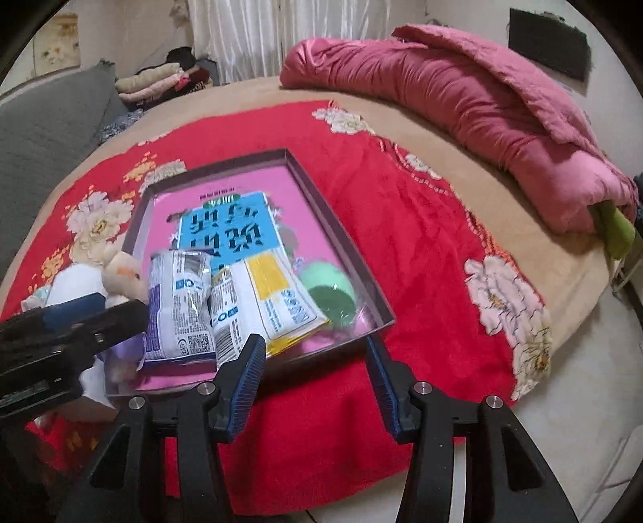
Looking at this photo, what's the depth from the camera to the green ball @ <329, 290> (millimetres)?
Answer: Approx. 170mm
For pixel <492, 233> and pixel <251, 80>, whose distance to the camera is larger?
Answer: Pixel <251, 80>
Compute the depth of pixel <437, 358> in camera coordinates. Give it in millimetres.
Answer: Approx. 167mm
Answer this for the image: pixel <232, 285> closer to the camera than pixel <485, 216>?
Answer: Yes
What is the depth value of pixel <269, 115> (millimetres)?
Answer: Approx. 530mm
